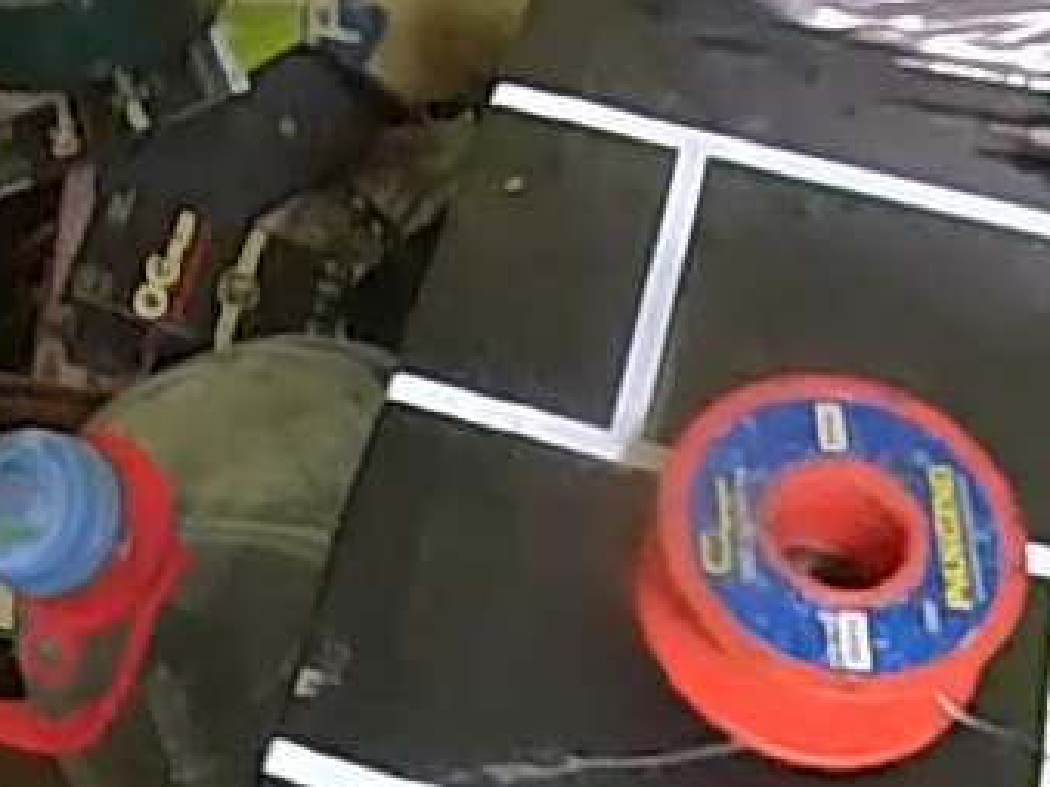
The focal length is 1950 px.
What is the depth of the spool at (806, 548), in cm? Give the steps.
Edges: (630, 580), (1030, 580)
True size ≈ 6.2 cm
Size in the image = 1030 - 630 = 400 px
Distance = focal length · true size / size in the image = 1950 · 6.2 / 400 = 30.2 cm
